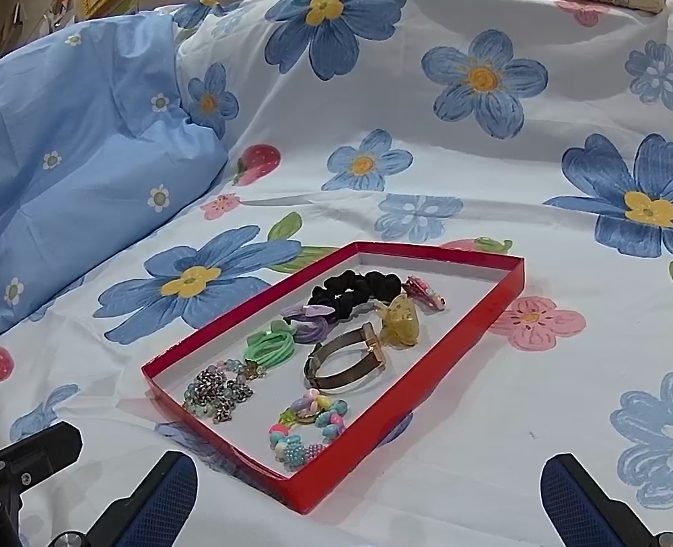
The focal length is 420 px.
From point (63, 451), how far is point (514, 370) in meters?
0.265

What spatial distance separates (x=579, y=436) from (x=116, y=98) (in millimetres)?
1030

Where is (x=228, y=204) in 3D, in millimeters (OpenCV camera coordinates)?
(-191, -126, 714)

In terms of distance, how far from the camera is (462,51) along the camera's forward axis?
536 millimetres

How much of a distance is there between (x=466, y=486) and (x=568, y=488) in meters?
0.117

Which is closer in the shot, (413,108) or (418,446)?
(418,446)

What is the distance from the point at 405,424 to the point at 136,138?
0.843 metres

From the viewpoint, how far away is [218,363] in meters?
0.345

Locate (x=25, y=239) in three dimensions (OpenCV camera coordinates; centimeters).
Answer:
(-53.1, -8.0, 56.3)

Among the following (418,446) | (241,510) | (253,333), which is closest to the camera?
(241,510)

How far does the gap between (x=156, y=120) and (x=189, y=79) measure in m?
0.116

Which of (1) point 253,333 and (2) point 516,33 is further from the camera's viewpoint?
(2) point 516,33

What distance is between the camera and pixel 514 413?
0.220 m

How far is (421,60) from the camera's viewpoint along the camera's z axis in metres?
0.563

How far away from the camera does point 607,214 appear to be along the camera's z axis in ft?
1.395

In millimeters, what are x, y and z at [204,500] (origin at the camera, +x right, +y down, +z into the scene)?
(-66, 106, 170)

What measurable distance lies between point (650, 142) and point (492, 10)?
295 mm

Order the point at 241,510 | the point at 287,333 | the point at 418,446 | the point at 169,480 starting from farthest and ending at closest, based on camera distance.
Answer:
the point at 287,333
the point at 418,446
the point at 241,510
the point at 169,480

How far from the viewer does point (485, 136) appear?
552 mm

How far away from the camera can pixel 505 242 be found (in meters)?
0.421

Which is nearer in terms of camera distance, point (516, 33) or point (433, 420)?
point (433, 420)

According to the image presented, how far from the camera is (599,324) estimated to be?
0.900ft

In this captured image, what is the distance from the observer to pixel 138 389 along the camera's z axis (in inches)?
12.79
